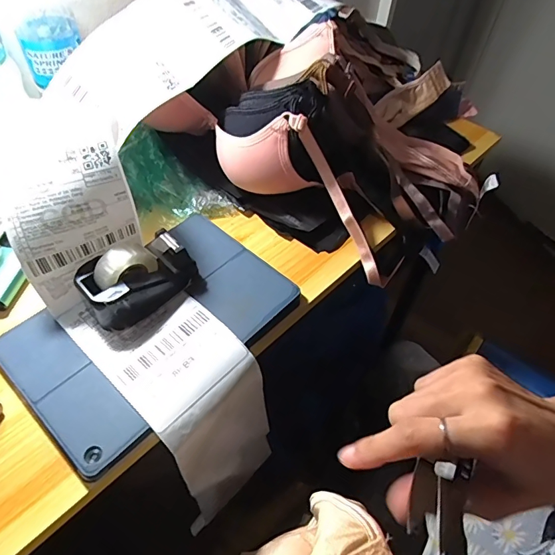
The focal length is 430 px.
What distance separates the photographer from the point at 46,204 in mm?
340

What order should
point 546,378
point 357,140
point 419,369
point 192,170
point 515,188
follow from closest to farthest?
point 357,140 < point 192,170 < point 419,369 < point 546,378 < point 515,188

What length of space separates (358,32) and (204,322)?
0.427 meters

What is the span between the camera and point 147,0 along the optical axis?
43.5 cm

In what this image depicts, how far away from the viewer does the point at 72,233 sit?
352 millimetres

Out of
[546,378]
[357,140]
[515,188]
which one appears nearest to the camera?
[357,140]

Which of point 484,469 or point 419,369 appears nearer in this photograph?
point 484,469

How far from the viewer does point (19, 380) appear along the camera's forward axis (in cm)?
35.2

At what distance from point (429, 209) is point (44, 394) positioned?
0.436m

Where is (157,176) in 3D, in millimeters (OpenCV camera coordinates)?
(-136, -114, 480)

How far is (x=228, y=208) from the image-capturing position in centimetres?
50.0

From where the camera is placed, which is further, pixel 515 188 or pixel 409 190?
pixel 515 188

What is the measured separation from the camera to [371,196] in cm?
49.3

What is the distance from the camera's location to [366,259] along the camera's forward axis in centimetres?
46.4

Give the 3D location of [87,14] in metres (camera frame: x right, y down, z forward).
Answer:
(-0.218, -0.301, 0.489)

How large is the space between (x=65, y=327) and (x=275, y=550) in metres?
0.268

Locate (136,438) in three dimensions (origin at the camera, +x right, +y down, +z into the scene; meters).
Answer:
(-0.109, 0.125, 0.330)

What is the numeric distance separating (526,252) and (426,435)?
1461 mm

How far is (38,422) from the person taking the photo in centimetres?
34.2

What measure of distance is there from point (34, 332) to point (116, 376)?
0.298 ft

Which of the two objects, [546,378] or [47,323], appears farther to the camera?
[546,378]

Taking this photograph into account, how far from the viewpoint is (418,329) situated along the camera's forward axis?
124.1cm

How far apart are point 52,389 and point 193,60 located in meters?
0.337
